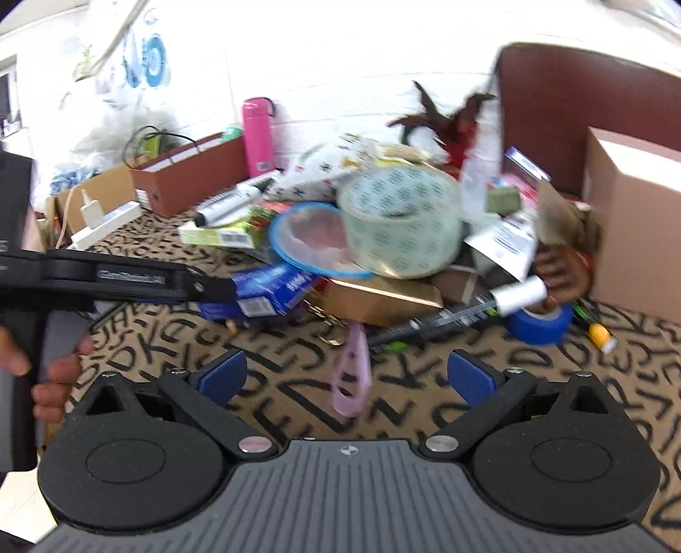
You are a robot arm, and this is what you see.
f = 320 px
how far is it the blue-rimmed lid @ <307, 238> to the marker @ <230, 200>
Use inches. 5.7
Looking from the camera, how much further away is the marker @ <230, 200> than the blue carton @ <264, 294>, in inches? 5.0
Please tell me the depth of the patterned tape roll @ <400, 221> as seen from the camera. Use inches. 7.8
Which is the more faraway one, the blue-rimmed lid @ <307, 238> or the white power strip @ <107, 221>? white power strip
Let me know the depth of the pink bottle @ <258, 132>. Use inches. 25.2
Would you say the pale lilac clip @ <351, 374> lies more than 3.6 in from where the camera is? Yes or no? Yes.
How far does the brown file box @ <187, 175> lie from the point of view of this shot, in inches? 22.9
